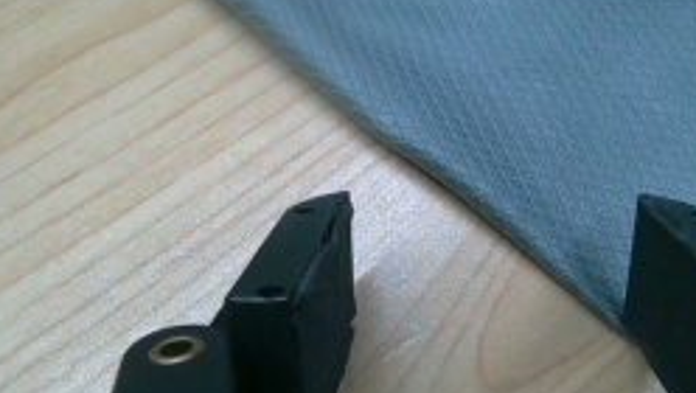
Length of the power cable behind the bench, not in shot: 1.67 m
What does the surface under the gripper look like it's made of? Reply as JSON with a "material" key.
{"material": "wood or wood-effect laminate"}
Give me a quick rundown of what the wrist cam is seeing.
Two gripper fingers reach in from the bottom and right of the frame over a surface with visible grain. A textured piece of fabric covers the upper right, its edge running diagonally across the view. Nothing appears to be held between the fingers.
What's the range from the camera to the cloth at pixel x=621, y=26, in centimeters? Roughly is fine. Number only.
13
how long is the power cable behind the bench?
1.67 m
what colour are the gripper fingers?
Black
